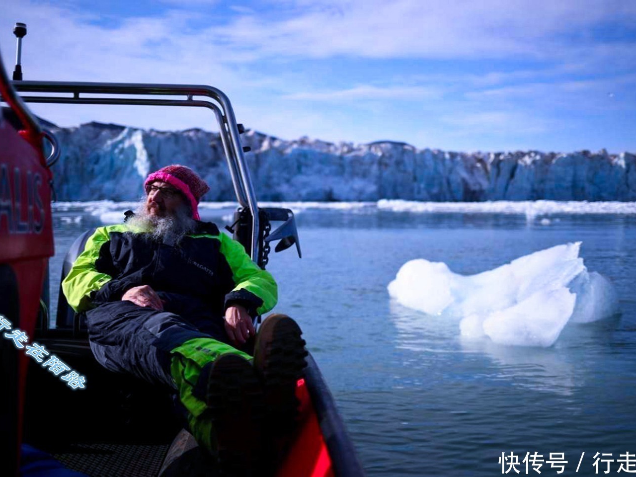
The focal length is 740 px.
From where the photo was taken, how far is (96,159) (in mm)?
33941

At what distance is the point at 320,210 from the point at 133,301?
2920 cm

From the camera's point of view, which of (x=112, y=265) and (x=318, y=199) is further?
(x=318, y=199)

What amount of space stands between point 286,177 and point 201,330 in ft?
116

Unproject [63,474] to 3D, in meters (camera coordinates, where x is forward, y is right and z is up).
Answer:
(1.44, -0.50, -0.46)

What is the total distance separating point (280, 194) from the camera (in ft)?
123

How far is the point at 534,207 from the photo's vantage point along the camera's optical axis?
3206cm

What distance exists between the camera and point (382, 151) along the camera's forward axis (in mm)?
40291

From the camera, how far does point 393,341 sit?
514cm

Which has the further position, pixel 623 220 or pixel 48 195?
pixel 623 220

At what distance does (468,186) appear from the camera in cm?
3880

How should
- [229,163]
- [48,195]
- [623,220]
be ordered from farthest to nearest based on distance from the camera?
[623,220] → [229,163] → [48,195]

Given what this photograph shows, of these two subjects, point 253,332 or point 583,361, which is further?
point 583,361

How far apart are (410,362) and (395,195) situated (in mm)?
34969

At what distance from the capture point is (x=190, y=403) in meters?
1.60

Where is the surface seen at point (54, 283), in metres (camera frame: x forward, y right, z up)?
(7.30, -2.61, -0.45)

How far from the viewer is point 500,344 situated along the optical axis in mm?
5007

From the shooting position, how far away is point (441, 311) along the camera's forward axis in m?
6.28

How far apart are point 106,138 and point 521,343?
116 ft

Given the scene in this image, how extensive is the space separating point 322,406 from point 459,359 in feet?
9.96

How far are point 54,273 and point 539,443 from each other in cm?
640

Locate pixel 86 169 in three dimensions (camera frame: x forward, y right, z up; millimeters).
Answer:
(34189, -10747, 3198)

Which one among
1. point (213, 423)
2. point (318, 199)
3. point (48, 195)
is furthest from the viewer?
point (318, 199)
